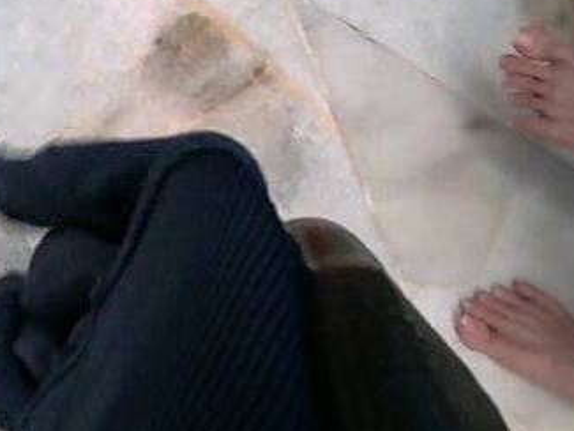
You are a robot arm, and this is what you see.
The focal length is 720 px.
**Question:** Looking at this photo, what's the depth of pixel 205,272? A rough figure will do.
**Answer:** The camera is 7 centimetres from pixel 205,272.

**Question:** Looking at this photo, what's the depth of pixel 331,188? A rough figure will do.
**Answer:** The camera is 74 centimetres from pixel 331,188.

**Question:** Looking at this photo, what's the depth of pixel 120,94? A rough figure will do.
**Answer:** The camera is 68 centimetres from pixel 120,94.

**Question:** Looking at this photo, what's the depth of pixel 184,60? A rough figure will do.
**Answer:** The camera is 70 centimetres from pixel 184,60.

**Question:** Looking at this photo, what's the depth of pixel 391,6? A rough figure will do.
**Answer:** The camera is 79 centimetres from pixel 391,6.

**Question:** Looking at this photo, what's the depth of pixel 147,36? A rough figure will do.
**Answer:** The camera is 70 centimetres from pixel 147,36.

